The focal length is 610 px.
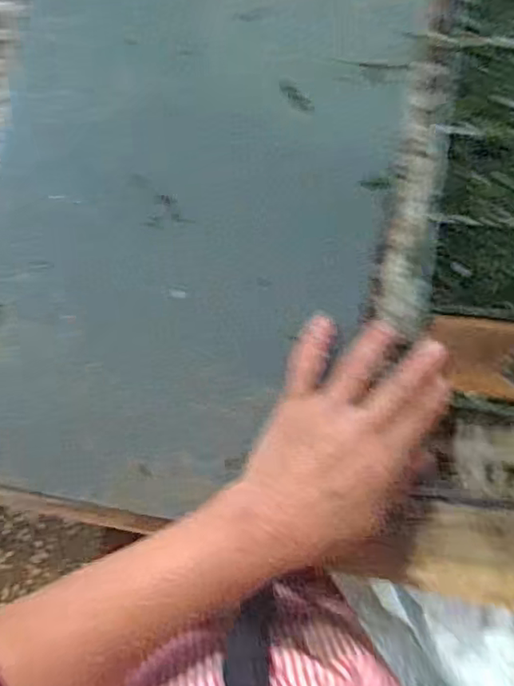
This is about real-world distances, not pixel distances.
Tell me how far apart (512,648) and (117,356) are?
1.827 feet

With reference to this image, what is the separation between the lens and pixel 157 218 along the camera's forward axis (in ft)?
1.36

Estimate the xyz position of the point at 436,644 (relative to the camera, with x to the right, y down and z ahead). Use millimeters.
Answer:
(215, 377, 826)

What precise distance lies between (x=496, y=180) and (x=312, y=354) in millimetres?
174

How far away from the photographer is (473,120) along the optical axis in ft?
1.44

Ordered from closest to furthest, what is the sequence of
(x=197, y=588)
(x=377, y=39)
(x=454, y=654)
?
(x=197, y=588), (x=377, y=39), (x=454, y=654)

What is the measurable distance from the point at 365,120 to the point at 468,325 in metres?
0.15

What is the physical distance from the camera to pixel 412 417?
0.40 metres

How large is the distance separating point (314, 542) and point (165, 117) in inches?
11.62

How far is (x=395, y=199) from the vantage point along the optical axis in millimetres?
446

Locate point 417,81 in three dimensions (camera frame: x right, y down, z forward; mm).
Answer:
(104, -179, 435)

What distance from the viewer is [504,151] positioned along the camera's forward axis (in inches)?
17.40

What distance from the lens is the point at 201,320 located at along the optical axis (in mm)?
420

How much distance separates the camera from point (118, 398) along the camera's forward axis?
0.42 metres

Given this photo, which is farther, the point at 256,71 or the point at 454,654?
the point at 454,654

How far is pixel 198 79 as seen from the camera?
42.2 centimetres

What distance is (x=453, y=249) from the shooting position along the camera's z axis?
0.44 m

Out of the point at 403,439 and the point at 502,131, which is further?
the point at 502,131

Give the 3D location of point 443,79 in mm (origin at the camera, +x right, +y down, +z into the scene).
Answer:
(122, -181, 437)

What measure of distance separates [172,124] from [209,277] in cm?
11.1

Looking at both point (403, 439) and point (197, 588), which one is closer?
point (197, 588)

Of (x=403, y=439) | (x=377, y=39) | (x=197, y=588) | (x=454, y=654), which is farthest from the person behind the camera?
(x=454, y=654)

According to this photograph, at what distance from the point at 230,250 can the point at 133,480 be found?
0.17 m
